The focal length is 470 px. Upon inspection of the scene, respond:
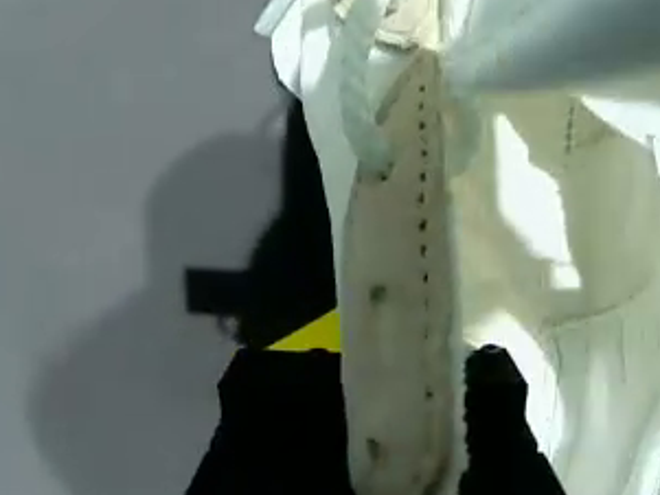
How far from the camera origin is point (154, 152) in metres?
0.156

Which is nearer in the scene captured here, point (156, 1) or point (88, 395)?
point (156, 1)

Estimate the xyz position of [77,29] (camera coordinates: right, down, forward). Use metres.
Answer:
(-0.103, -0.078, 0.149)

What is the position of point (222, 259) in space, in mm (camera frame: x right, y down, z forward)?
(-38, 5, 162)

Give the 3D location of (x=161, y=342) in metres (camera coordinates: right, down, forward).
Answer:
(-0.064, 0.039, 0.168)

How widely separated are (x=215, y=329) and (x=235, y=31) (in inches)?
4.20

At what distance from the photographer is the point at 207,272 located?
0.534 ft

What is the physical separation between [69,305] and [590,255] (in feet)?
0.671

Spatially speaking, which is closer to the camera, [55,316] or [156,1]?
[156,1]

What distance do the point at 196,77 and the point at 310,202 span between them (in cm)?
6.0

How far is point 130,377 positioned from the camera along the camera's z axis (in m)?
0.171

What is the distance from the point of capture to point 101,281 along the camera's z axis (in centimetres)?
16.5

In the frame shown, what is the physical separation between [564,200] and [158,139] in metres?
0.148

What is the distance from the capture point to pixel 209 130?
155 millimetres

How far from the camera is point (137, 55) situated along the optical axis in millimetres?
151

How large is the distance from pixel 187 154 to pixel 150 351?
77mm

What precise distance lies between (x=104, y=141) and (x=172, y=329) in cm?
7.3

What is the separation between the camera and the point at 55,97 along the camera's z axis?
15.4cm

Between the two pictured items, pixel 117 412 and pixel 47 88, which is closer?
pixel 47 88

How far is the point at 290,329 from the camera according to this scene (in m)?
0.165

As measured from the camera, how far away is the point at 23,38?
5.91 inches
